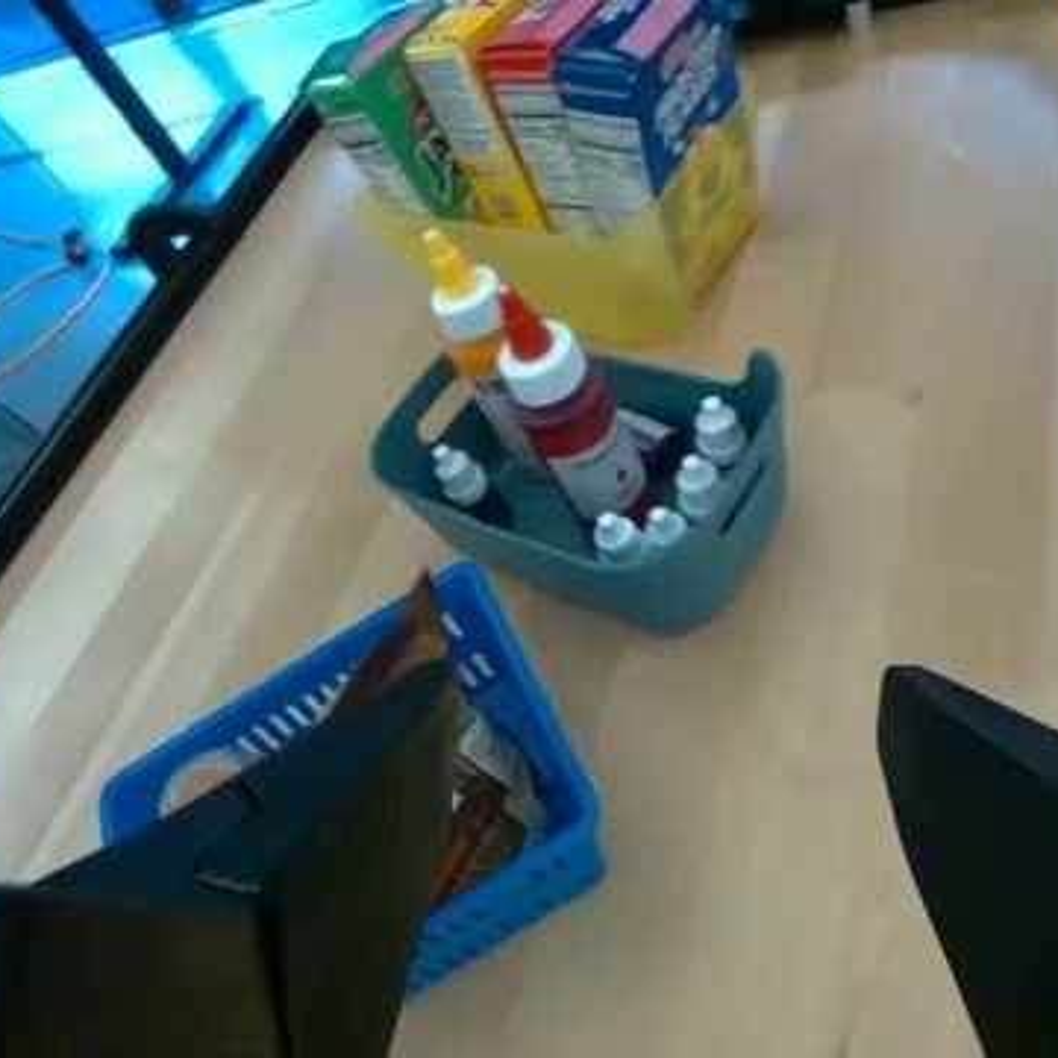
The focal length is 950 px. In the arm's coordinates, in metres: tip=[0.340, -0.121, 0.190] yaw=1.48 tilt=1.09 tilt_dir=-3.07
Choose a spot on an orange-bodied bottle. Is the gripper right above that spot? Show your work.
Orange-bodied bottle: pixel (474, 318)
Going straight down, the gripper lands: below the picture
Offset right in the picture ≈ -0.083 m
Offset up in the picture ≈ 0.238 m
Picture right, in the arm's axes = (cos(yaw), sin(yaw)) = (cos(1.48), sin(1.48)) = (0.091, 0.996)
Picture up, in the arm's axes = (-sin(yaw), cos(yaw)) = (-0.996, 0.091)
Move = offset right × picture right + offset up × picture up = -0.083 × (0.091, 0.996) + 0.238 × (-0.996, 0.091) = (-0.245, -0.061) m
New position = tip + move = (0.340, -0.121) + (-0.245, -0.061) = (0.095, -0.182) m
Distance to move = √((-0.245)² + (-0.061)²) = 0.252 m
Lined up (within 0.02 m)? 0.252 ≥ 0.02, so no
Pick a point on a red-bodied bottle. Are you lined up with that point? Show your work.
Red-bodied bottle: pixel (568, 421)
Going straight down, the gripper lands: below the picture
Offset right in the picture ≈ -0.052 m
Offset up in the picture ≈ 0.192 m
Picture right, in the arm's axes = (cos(yaw), sin(yaw)) = (cos(1.48), sin(1.48)) = (0.091, 0.996)
Picture up, in the arm's axes = (-sin(yaw), cos(yaw)) = (-0.996, 0.091)
Move = offset right × picture right + offset up × picture up = -0.052 × (0.091, 0.996) + 0.192 × (-0.996, 0.091) = (-0.196, -0.034) m
New position = tip + move = (0.340, -0.121) + (-0.196, -0.034) = (0.144, -0.155) m
Distance to move = √((-0.196)² + (-0.034)²) = 0.199 m
Lined up (within 0.02 m)? 0.199 ≥ 0.02, so no
